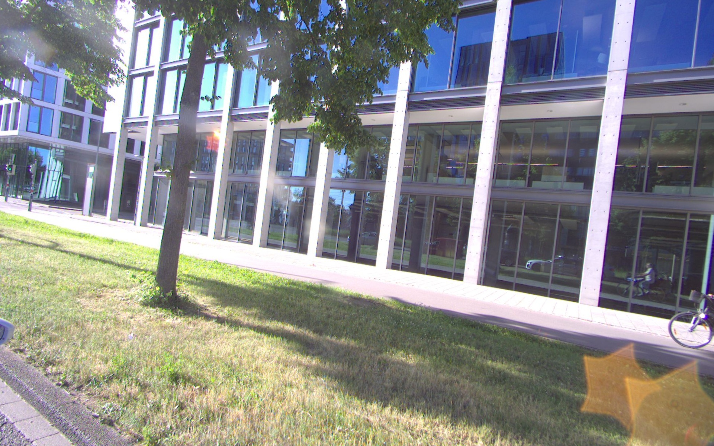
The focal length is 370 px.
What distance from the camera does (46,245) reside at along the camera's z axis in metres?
9.76

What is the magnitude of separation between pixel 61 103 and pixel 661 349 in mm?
53094

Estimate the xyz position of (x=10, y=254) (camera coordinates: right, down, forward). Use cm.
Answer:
(-725, 43, 764)

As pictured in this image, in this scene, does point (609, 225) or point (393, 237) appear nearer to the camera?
point (609, 225)

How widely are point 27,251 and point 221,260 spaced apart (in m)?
5.19

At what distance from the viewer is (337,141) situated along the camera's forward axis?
6.64 metres

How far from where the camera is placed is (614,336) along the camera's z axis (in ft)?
25.4

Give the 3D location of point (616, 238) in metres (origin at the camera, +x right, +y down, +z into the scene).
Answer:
(9.13, 0.19, 13.01)

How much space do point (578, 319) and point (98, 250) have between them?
42.6 ft

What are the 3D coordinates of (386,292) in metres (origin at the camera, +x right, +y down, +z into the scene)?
(0.76, 1.55, 9.88)

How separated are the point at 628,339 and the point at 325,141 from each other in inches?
286

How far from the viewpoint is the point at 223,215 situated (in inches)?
849

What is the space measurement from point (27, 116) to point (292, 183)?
121ft

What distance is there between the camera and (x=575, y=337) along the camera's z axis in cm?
725

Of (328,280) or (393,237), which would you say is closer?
(328,280)

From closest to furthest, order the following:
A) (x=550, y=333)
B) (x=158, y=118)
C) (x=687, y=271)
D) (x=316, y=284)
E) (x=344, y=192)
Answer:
(x=550, y=333), (x=316, y=284), (x=687, y=271), (x=344, y=192), (x=158, y=118)

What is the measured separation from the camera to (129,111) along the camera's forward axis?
27731mm

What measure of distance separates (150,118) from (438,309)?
25260mm

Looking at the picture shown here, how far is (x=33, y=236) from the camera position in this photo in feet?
36.7

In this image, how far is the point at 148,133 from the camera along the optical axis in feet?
83.3

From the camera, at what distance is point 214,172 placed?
24.8 metres

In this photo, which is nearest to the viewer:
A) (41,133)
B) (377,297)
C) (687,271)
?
(377,297)

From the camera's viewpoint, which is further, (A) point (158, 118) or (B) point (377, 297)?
(A) point (158, 118)
